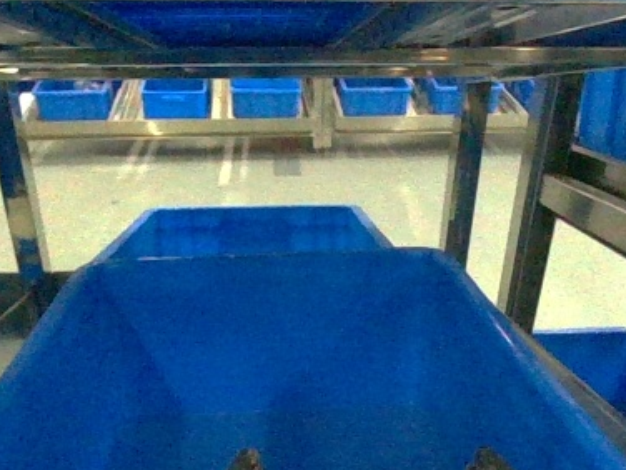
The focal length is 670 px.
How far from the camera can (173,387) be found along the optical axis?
0.636 metres

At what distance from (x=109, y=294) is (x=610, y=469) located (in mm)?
444

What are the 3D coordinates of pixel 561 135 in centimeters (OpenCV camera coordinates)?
(35.1, -13.8, 97.5)

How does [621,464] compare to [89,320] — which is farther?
[89,320]

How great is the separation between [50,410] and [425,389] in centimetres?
34.6

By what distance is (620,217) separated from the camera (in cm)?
79.5

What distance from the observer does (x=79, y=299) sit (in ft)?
1.770

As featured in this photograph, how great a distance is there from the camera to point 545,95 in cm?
95.9

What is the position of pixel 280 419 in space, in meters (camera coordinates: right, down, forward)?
(-0.032, 0.181, 0.640)

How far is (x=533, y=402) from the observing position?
0.387m

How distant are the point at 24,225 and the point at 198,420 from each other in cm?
53.3

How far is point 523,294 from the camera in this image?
1.044 metres

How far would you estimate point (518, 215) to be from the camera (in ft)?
3.408

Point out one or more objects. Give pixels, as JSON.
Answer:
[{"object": "crate", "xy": [257, 377]}]

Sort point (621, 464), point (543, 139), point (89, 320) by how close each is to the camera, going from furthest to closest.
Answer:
point (543, 139) > point (89, 320) > point (621, 464)

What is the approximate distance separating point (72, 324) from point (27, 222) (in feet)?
1.849

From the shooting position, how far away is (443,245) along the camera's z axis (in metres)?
1.081
